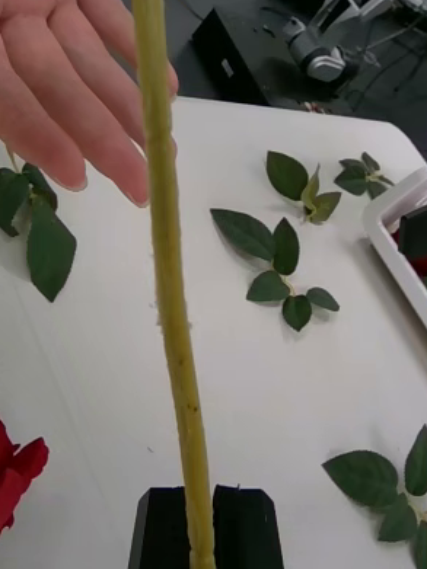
In this image, the depth of pixel <242, 32> is roughly 237.4 cm.
Along the camera's viewing axis, pixel <416, 524> is 49.8 cm out.
Between pixel <76, 526> and pixel <302, 301>, the object deeper in the scene is pixel <302, 301>.
Between pixel <178, 69> and pixel <395, 495>, the object deeper in the scene is pixel <178, 69>.
In the real scene, pixel <76, 526> and pixel <178, 69> are separated by 218.9 cm, point to point.
Pixel <395, 434> has a depth from the camera of 55.9 cm.
The Euclidean distance from pixel <395, 495> to pixel <302, 301> measures 18.1 cm.
